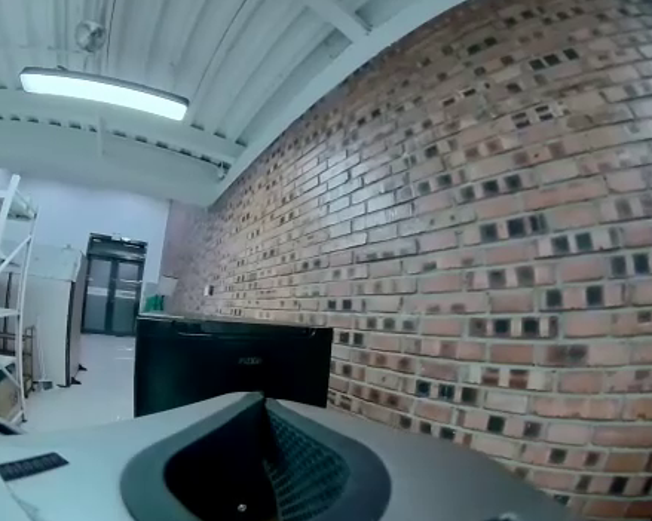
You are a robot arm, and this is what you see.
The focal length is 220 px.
<question>If you measured straight from the spot at (236,239) to the spot at (210,349) with a ruler, what would you get? I need it in meters.</question>
<answer>Approximately 1.50 metres.</answer>
<question>Report the depth value at the spot at (77,342). I need it in meters.</question>
<answer>Approximately 1.79 metres.</answer>
<question>ok so the spot at (222,118) and the spot at (202,287), which one is further away from the camera in this shot</question>
<answer>The spot at (202,287).</answer>
